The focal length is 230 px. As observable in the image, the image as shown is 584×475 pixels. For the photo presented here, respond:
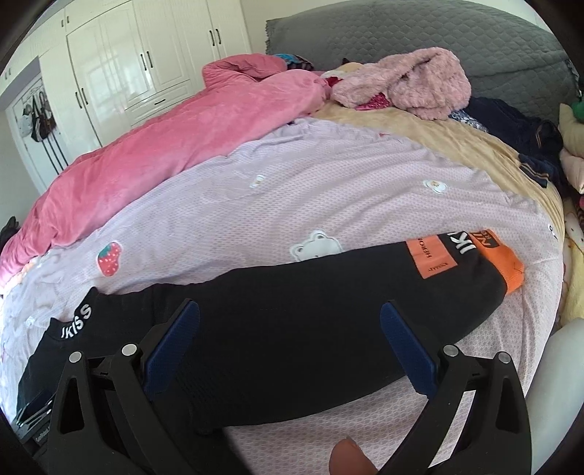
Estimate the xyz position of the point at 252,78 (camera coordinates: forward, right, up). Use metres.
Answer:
(0.863, -0.179, 0.776)

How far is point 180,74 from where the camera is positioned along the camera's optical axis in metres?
1.739

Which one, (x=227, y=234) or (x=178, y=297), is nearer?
(x=178, y=297)

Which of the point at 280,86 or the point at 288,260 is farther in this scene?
the point at 280,86

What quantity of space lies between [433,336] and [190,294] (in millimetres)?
216

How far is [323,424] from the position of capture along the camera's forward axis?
116 millimetres

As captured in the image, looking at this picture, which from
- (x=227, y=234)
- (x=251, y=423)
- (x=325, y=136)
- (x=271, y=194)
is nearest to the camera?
(x=251, y=423)

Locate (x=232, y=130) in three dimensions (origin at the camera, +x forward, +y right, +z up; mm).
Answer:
(422, -122, 231)

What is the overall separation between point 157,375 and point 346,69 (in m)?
1.291

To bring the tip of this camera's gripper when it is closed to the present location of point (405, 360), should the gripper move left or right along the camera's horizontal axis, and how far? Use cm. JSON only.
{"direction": "right", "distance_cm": 4.9}

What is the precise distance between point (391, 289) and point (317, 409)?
119 mm

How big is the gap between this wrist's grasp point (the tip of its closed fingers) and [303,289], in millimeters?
71

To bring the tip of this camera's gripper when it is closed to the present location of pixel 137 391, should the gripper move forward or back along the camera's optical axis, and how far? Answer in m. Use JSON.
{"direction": "back", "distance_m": 0.086}

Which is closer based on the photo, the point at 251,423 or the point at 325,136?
the point at 251,423

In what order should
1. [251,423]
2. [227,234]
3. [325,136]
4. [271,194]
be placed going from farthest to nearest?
1. [325,136]
2. [271,194]
3. [227,234]
4. [251,423]

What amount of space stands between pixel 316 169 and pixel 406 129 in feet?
1.089

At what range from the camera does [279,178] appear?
337mm

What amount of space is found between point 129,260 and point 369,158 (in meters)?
0.401

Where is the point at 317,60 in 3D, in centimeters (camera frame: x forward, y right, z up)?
(112.3, 18.0, 118.6)

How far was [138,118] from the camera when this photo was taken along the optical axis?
1.755 meters

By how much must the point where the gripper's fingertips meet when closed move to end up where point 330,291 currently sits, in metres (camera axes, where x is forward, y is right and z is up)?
(0.064, 0.034, -0.009)

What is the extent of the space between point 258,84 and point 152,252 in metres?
0.516

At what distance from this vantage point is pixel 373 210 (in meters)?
0.256

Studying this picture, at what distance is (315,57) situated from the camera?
3.674ft

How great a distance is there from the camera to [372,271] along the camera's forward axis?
20.0 cm

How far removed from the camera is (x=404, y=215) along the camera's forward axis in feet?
0.795

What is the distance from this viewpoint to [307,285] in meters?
0.201
